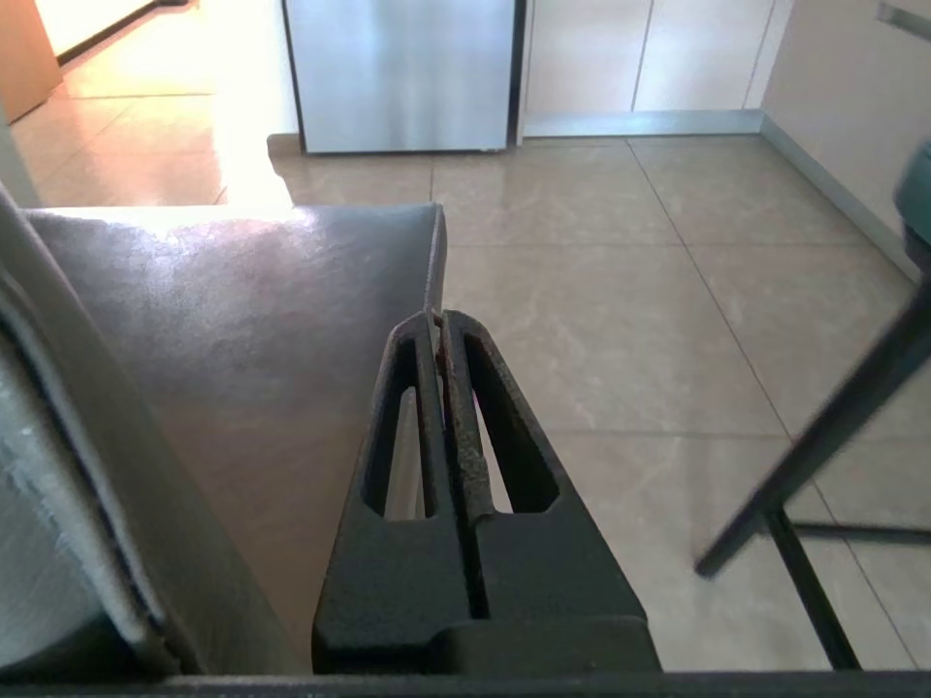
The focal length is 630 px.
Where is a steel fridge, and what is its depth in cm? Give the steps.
Location: (401, 72)
Edges: (292, 77), (515, 77)
Size in the image = 515 - 292 = 223 px
Physical size ≈ 63.7 cm
Distance = focal length × physical size / size in the image = 630 × 63.7 / 223 = 180.0 cm
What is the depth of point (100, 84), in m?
2.662
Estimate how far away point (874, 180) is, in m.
1.386
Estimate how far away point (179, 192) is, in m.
1.824
